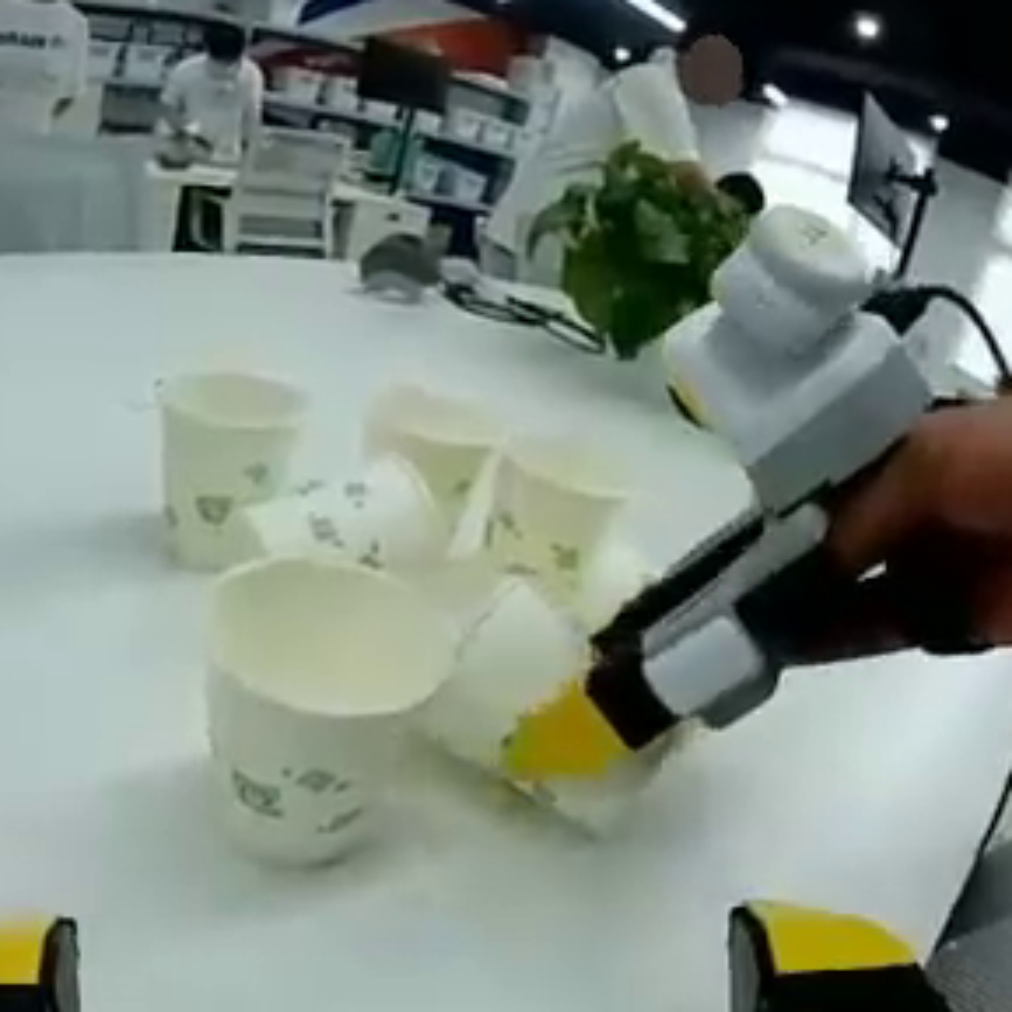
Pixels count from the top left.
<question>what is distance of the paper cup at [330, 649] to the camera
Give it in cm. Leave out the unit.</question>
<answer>24.0</answer>
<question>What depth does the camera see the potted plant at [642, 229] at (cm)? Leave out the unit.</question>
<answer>72.2</answer>
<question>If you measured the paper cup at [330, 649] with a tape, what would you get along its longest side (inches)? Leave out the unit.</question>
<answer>3.9</answer>
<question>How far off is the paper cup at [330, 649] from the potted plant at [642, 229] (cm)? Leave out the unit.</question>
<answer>69.5</answer>
